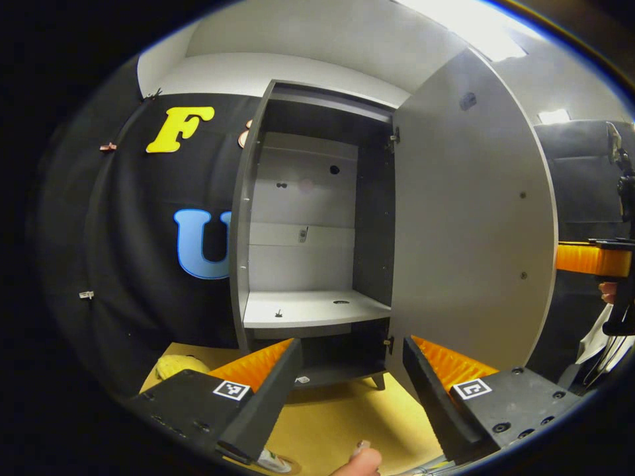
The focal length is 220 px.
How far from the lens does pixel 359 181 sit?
2.407ft

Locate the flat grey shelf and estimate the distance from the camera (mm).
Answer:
[312, 307], 496 mm

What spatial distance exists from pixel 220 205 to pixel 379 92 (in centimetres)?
162.4

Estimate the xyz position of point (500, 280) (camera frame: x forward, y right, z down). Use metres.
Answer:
(0.197, 0.238, 0.065)

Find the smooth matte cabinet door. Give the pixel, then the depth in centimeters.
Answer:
[471,224], 25.9 centimeters

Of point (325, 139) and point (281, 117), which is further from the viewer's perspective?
point (325, 139)

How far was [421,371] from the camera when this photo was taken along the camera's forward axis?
8.5 cm

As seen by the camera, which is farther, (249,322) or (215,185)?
(215,185)

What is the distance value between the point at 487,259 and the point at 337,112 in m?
0.535

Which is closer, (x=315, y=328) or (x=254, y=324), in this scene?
(x=254, y=324)

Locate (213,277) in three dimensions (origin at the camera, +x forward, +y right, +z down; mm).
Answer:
(756, -415, 174)

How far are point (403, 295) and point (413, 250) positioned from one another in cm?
11.3

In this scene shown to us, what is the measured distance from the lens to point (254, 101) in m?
0.843

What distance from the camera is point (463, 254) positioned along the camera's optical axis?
0.892ft

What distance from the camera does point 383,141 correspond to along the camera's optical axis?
555 millimetres

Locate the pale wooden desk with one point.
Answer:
[332, 424]

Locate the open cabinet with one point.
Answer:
(312, 218)

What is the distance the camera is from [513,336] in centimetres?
15.2

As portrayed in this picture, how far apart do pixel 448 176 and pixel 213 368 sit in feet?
3.090

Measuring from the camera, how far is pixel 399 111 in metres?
0.454

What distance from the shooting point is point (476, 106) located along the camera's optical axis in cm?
21.0
